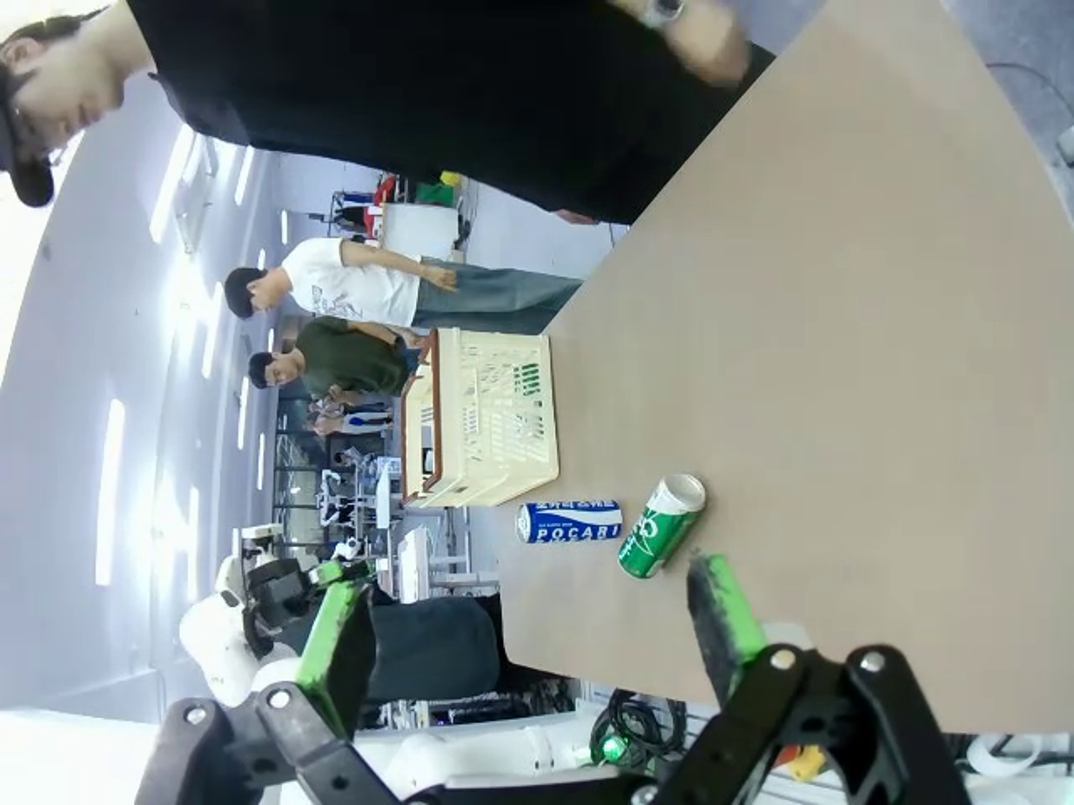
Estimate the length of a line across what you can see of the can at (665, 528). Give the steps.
True span: about 4.9 cm
Opposite edges: (643, 514), (683, 539)
Span in the image = sqrt((683 - 643)^2 + (539 - 514)^2) = 47 px
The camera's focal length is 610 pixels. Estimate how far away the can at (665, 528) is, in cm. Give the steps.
Depth = focal length * true span / span in the image = 610 * 4.9 / 47 = 63.6 cm
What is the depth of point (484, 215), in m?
4.322
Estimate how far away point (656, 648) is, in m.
0.680
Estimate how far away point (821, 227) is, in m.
0.457
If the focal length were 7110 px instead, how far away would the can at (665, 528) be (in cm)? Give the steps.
Depth = focal length * true span / span in the image = 7110 * 4.9 / 47 = 741.3 cm
